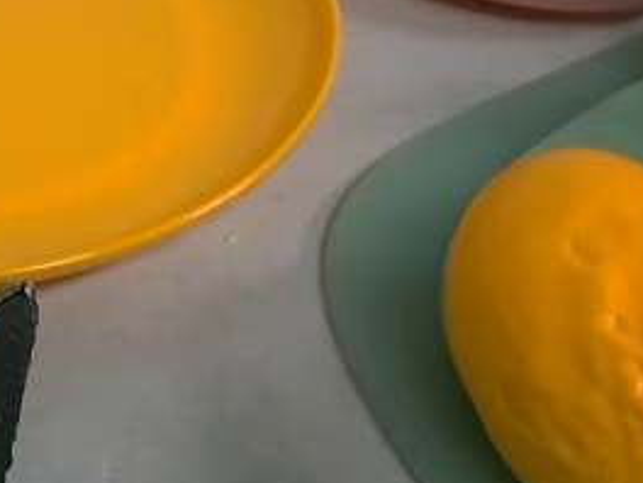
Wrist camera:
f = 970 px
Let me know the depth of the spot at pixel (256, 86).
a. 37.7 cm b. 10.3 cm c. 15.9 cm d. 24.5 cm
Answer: d
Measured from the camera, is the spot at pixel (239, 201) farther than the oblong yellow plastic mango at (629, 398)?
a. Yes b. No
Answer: a
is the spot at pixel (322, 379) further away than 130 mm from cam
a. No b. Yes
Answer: b
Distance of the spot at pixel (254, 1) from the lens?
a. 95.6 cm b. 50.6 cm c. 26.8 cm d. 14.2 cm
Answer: c
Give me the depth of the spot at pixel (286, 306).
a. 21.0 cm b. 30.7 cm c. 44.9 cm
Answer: a
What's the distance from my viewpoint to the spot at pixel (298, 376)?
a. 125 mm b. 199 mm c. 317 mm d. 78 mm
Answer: b
